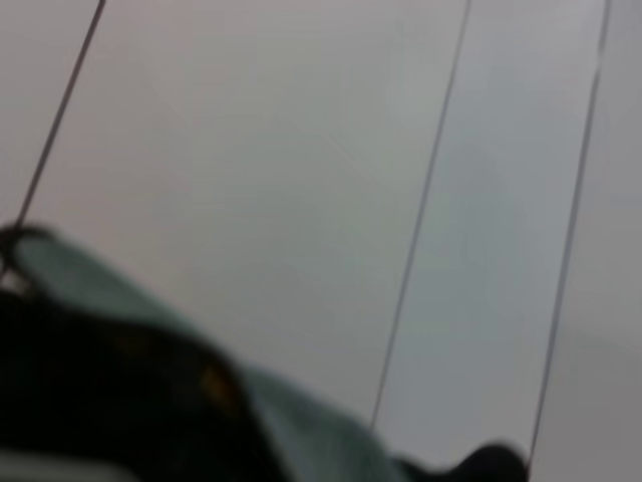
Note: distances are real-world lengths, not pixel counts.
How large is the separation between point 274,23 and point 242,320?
269 millimetres

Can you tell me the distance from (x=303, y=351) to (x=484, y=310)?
0.865 feet

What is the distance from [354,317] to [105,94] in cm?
30.6

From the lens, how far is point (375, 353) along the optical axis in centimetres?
62.1

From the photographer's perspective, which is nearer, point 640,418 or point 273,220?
point 273,220

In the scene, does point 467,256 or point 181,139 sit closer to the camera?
point 181,139

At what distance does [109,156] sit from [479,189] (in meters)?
0.440

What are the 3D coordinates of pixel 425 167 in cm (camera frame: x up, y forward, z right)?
(8.4, 66.7, 12.2)

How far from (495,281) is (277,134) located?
1.130 ft

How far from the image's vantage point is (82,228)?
46.2 cm

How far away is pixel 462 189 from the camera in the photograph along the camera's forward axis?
0.718m

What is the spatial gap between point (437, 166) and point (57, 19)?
16.26 inches

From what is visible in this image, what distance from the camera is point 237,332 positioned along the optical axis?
0.527m

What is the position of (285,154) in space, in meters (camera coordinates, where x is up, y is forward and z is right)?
(0.082, 0.556, -0.026)

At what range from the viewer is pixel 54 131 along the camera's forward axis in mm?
456

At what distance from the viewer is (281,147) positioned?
0.554 meters

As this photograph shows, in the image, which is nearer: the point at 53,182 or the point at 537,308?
the point at 53,182

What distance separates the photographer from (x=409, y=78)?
64.9 centimetres

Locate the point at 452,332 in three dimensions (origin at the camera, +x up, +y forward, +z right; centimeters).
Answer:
(-10.2, 69.8, 15.8)

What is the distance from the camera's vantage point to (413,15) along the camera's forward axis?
652mm

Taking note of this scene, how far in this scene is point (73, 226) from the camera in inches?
18.05
